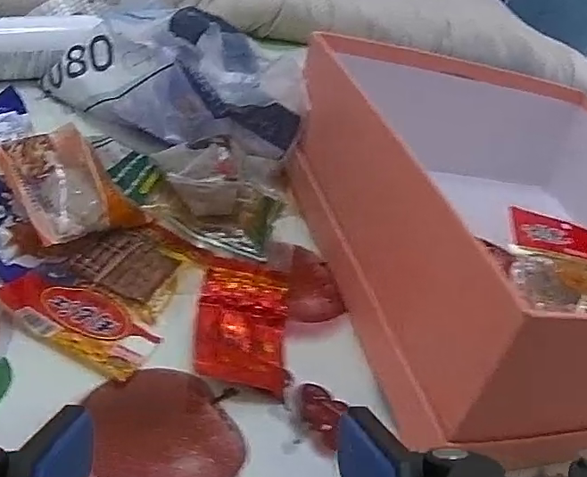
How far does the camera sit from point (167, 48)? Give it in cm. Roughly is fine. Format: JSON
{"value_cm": 50}
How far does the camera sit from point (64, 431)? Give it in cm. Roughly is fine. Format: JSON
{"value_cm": 11}
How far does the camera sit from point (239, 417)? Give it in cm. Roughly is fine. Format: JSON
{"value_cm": 34}
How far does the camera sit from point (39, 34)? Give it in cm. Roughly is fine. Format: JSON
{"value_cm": 54}
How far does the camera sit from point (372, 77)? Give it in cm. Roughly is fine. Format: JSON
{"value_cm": 55}
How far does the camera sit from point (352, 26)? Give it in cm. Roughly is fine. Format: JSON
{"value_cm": 83}
